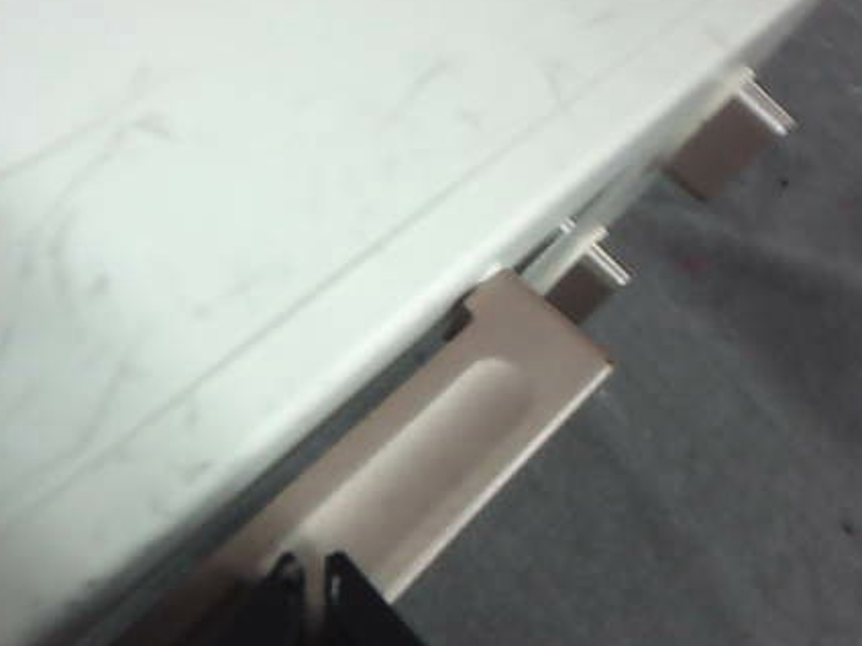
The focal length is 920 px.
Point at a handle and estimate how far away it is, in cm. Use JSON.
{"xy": [463, 463], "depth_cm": 14.4}
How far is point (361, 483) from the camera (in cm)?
13.9
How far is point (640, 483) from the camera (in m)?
0.38
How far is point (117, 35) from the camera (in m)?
0.15
